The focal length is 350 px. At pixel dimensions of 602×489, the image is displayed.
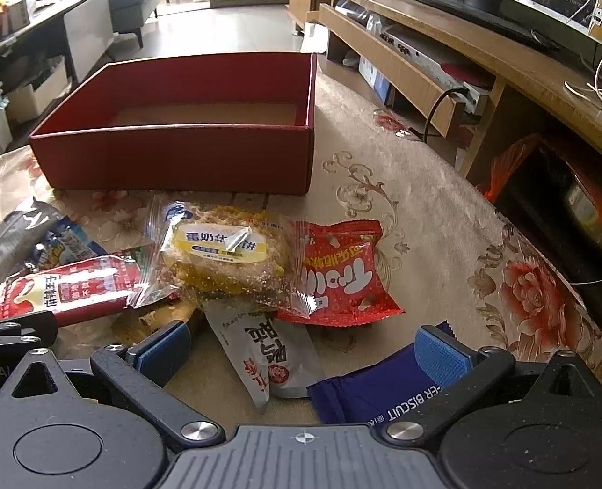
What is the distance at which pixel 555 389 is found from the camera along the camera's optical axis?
66mm

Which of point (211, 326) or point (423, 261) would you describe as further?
point (423, 261)

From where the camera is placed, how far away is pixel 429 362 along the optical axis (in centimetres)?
11.2

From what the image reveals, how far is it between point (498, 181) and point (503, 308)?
0.239 m

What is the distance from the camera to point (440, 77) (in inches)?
18.03

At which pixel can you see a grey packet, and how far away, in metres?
[273, 353], 0.200 metres

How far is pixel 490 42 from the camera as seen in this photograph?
390 mm

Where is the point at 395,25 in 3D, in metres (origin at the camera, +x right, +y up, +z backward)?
(0.186, 0.436, -0.580)

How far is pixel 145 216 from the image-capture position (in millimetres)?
287

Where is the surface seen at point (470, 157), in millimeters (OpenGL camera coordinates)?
(244, 125, -451)

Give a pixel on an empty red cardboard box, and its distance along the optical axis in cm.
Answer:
[175, 156], 27.7 cm

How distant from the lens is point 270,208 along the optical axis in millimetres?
298

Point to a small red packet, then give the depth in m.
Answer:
(343, 278), 0.237 m

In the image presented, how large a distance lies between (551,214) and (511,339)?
0.277 m

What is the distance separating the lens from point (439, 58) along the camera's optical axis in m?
0.470

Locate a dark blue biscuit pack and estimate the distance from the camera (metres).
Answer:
[375, 390], 0.192 metres

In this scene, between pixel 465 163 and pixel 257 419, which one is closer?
pixel 257 419

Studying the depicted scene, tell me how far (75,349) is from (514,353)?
1.048 feet

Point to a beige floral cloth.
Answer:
(445, 231)

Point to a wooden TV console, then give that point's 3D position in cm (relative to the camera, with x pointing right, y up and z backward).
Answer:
(493, 52), at (24.1, 24.3, -34.1)

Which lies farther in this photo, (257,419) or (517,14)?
(517,14)

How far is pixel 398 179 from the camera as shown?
0.328m

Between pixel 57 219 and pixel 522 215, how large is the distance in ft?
1.847
